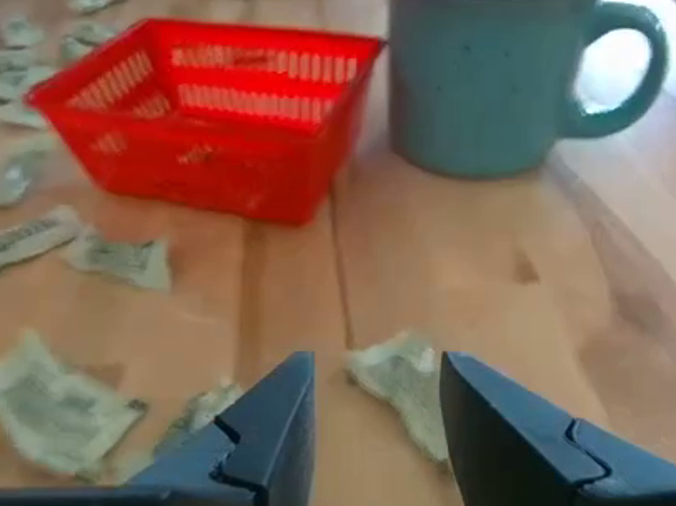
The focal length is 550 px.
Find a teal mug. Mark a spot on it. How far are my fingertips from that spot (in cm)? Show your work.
Where the fingertips would meet: at (391, 381), depth ≈ 10.9 cm
Teal mug: at (487, 47), depth ≈ 23.8 cm
Ahead = object depth - fingertip depth = 23.8 - 10.9 = 12.9 cm
Right of the fingertips ≈ 5.4 cm
Down from the fingertips ≈ -12.4 cm
Distance = sqrt(ahead^2 + right^2 + down^2) = sqrt(12.9^2 + 5.4^2 + (-12.4)^2) = 18.7 cm
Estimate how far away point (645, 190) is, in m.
0.28
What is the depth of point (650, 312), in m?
0.22
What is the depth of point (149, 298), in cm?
23.8
